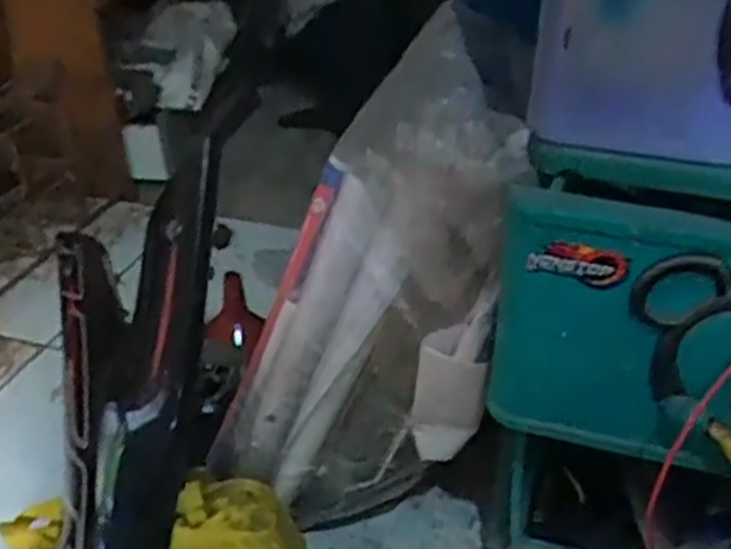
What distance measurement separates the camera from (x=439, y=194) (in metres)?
0.608

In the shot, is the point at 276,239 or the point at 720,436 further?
the point at 276,239

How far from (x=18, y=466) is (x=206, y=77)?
2.593 ft

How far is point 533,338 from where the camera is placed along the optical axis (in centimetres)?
60.7

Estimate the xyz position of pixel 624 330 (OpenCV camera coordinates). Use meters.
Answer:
(0.174, 0.038, 0.582)

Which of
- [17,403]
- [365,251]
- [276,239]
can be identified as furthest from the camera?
[276,239]

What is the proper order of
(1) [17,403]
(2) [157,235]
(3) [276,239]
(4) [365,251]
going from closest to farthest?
(4) [365,251] < (2) [157,235] < (1) [17,403] < (3) [276,239]

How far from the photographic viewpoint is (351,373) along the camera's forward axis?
2.380 feet

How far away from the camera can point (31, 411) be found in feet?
3.170

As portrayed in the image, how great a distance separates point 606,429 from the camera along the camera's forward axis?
0.628 metres

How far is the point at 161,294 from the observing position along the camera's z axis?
0.747m

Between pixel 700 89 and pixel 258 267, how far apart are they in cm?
82.4

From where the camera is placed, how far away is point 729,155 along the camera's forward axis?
0.548 metres

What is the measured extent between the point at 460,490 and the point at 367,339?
0.347 m

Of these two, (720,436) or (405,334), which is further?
(405,334)

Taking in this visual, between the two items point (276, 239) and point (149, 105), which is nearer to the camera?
point (276, 239)

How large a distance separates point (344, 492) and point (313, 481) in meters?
0.031

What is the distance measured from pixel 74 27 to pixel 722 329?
1065mm

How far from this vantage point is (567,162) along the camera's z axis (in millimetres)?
592

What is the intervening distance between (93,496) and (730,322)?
1.581 feet

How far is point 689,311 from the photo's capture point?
1.831 feet

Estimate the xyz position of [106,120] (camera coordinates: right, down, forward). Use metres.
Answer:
(-0.413, -0.245, 1.384)

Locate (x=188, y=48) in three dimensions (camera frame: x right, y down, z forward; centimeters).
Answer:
(-29.3, -37.4, 143.6)
